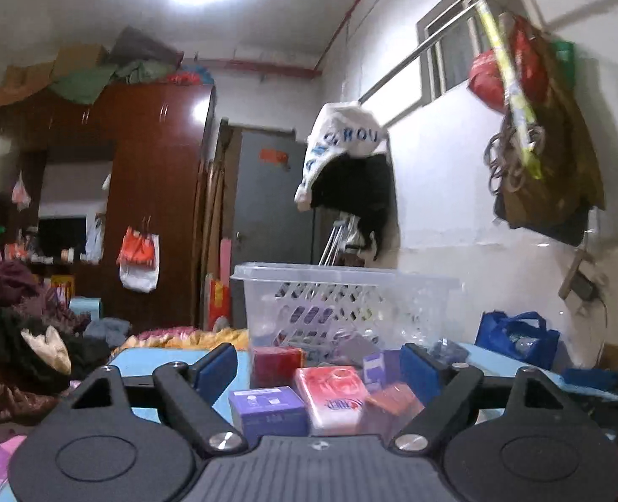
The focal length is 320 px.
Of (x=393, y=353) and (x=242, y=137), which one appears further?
(x=242, y=137)

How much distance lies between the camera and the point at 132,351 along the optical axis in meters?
0.383

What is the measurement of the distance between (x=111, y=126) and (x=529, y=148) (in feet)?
9.325

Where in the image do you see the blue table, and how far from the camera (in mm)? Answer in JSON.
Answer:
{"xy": [487, 355], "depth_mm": 442}

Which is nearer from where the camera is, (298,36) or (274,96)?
(298,36)

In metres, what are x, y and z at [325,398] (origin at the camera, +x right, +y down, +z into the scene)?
(0.012, 0.105, 0.208)

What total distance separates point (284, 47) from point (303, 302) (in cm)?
339.8

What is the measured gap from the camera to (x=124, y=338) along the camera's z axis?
3.946 ft

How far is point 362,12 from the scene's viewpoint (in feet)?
6.500

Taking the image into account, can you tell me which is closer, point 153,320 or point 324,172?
point 324,172

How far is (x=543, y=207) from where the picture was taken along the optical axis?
524 millimetres

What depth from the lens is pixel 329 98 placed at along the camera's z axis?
9.078ft

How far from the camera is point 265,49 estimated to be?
114.27 inches

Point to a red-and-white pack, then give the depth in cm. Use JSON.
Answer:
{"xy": [335, 393], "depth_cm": 21.4}

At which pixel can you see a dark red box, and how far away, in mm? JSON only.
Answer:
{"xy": [276, 363], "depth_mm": 251}

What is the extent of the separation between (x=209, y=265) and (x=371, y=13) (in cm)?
249.5

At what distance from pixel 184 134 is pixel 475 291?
238.3 cm

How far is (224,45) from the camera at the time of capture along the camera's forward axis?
278.2 cm

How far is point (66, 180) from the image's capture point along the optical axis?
2433 millimetres

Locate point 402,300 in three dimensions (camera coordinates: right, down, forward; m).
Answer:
(0.111, 0.058, 0.361)

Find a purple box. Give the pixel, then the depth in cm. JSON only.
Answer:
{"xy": [267, 410], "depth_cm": 19.0}
